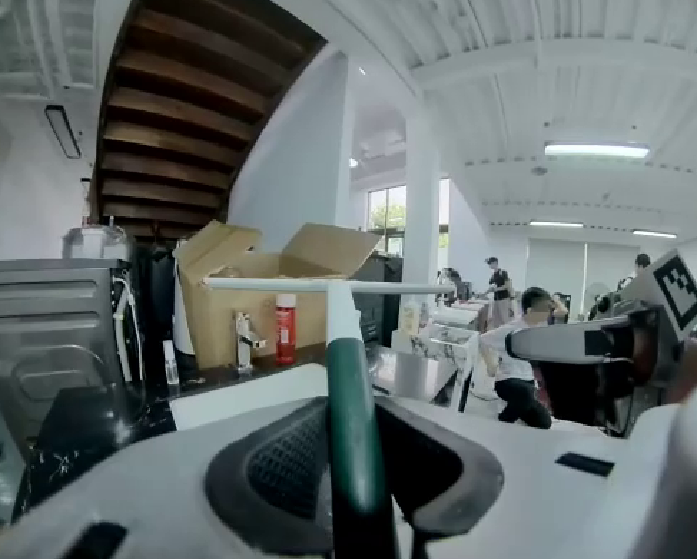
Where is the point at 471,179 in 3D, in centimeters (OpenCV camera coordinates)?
(209.9, -172.8, 326.6)

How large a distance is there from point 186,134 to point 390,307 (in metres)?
2.300

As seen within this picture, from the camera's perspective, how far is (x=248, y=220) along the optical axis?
1913mm

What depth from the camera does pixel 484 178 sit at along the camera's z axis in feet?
10.259

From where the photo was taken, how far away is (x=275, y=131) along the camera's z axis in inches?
65.45

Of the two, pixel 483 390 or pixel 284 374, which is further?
pixel 483 390

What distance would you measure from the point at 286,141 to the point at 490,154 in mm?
2675

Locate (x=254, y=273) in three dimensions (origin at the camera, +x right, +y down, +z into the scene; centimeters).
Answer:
(-51.2, -3.8, 111.9)

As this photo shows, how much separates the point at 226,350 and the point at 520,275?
19.839 feet

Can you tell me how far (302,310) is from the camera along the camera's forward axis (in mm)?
745

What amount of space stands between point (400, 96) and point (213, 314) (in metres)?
2.044

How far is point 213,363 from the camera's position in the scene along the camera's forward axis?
565 millimetres

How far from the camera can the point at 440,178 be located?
1.791m

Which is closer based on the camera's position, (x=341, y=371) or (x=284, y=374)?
(x=341, y=371)

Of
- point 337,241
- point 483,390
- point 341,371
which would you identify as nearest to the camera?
point 341,371

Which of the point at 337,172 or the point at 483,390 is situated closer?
the point at 337,172

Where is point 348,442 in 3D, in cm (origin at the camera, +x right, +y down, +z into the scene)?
(0.0, 6.9, 7.8)

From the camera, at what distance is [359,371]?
0.326 ft

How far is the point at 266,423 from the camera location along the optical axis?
0.072 m

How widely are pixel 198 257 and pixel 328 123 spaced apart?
1.148m

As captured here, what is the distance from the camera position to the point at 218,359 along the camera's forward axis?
561 mm

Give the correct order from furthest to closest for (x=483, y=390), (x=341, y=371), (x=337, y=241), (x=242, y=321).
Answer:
(x=483, y=390)
(x=337, y=241)
(x=242, y=321)
(x=341, y=371)

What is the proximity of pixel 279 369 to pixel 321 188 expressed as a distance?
1052 mm
